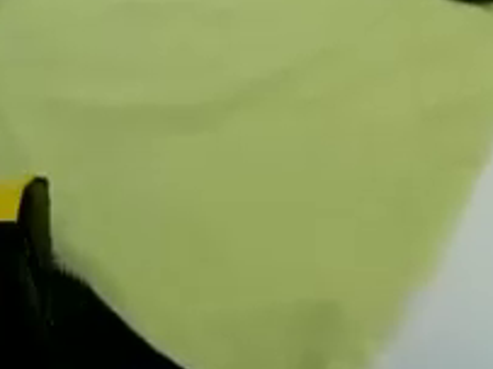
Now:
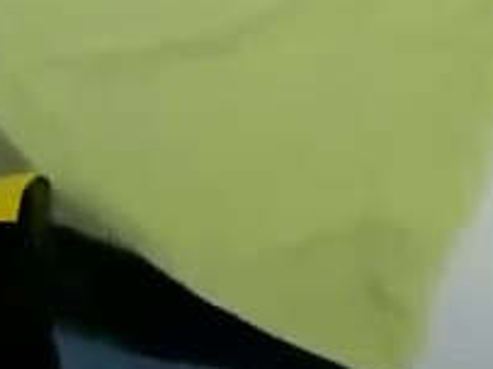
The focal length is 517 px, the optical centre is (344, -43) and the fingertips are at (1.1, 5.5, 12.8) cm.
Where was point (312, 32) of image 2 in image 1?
[284, 116]
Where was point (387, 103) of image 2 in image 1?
[345, 196]
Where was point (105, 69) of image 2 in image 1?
[87, 119]
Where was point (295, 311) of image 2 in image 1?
out of view
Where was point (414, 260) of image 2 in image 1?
[352, 347]
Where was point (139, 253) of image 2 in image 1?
[100, 296]
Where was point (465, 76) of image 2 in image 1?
[421, 180]
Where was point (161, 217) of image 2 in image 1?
[124, 267]
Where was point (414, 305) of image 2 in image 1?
out of view
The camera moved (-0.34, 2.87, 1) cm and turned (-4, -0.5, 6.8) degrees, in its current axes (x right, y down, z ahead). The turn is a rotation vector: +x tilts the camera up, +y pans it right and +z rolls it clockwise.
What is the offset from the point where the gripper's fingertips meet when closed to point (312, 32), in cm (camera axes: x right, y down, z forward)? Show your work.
Same point in image 1: (284, 116)
Lens distortion: too large to triangulate
Depth by eye ≈ 23.9 cm
Right of the camera = (x - centre x) * depth / focal length = (312 - 344) * 23.9 / 517 = -1.5 cm
Down from the camera = (y - centre y) * depth / focal length = (32 - (-43)) * 23.9 / 517 = 3.5 cm
Offset = (right, down, depth) - fingertips = (-1.5, 3.5, 23.9) - (1.1, 5.5, 12.8) = (-2.6, -2.0, 11.1) cm
If I closed now, would that point be between the fingertips? no
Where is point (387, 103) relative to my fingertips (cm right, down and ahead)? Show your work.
Same point in image 1: (345, 196)
Lens distortion: too large to triangulate
Depth by eye ≈ 20.5 cm
Right of the camera ≈ 1.7 cm
Down from the camera ≈ 6.0 cm
Offset = (right, down, depth) - fingertips = (1.7, 6.0, 20.5) - (1.1, 5.5, 12.8) = (0.6, 0.5, 7.7) cm
If I closed now, would that point be between the fingertips? no
